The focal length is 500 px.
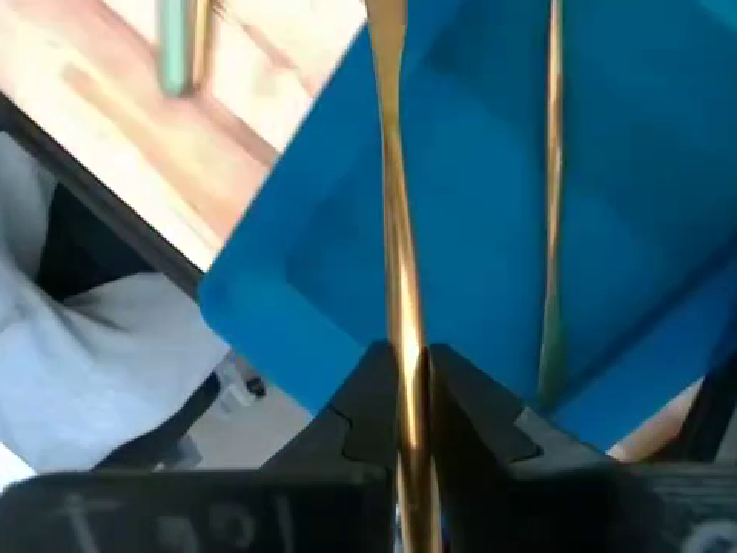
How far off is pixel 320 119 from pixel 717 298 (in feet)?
0.622

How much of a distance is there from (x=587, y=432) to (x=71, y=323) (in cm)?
63.5

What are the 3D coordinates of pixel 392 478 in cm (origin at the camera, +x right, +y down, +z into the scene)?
(0.3, 2.7, 6.6)

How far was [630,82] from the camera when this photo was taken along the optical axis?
0.743 ft

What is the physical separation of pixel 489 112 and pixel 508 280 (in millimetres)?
88

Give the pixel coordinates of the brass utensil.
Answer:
[392, 183]

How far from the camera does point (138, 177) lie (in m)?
0.321

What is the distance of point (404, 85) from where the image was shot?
0.842 ft

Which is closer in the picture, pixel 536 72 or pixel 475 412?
pixel 475 412

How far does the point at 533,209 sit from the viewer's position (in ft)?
0.839

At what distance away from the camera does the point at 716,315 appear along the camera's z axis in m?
0.207

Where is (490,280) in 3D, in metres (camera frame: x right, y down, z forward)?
(0.067, 0.002, 0.272)

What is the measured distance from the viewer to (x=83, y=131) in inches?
12.73

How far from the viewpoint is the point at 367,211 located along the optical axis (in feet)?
0.925

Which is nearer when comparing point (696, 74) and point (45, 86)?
point (696, 74)

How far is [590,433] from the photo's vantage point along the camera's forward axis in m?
0.228

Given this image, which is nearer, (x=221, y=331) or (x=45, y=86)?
(x=221, y=331)

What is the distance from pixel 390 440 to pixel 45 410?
730 millimetres
